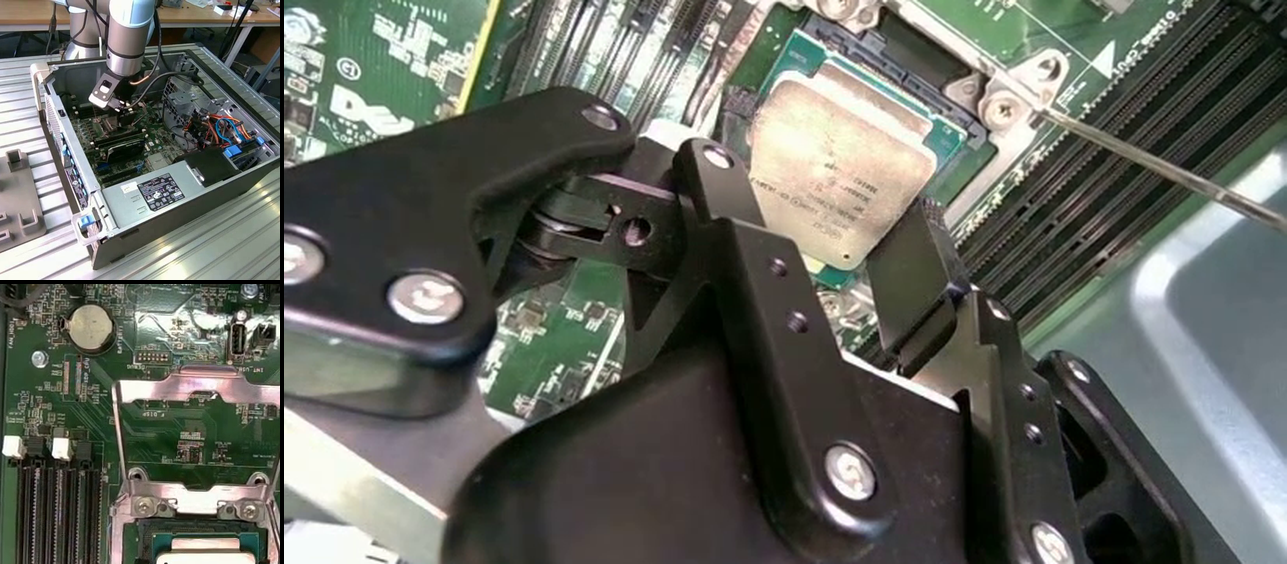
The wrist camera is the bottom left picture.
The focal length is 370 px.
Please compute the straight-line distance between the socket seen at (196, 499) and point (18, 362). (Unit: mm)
Roughly 105 millimeters

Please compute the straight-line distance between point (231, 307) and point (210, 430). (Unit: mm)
Roughly 58 millimeters

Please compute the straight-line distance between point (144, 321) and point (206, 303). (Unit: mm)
Roughly 30 millimeters

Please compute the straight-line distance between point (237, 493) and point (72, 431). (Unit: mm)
Roughly 81 millimeters

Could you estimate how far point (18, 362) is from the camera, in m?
Roughly 0.181 meters

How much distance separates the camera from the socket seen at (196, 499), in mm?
Roughly 159 millimeters

